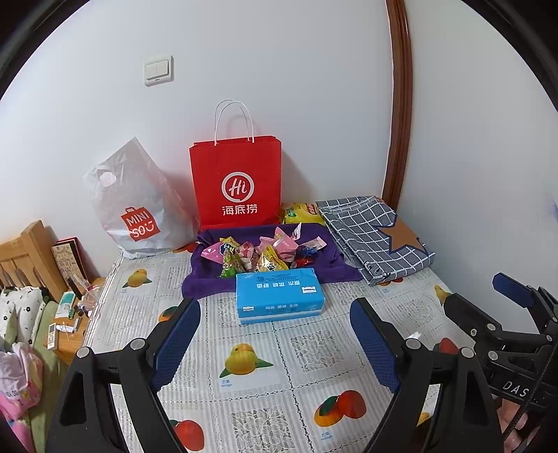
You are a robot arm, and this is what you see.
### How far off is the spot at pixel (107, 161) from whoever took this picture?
roughly 12.9 inches

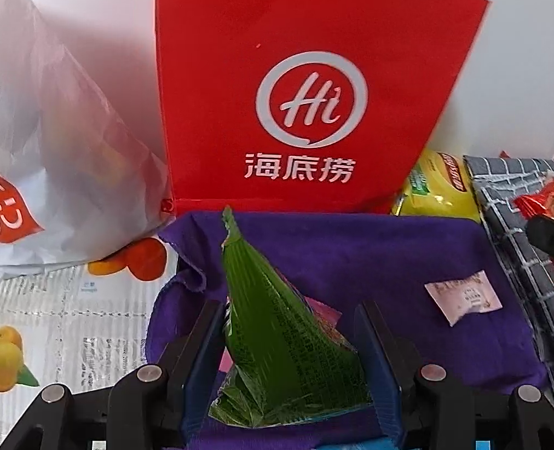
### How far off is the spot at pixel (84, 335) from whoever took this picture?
roughly 9.7 inches

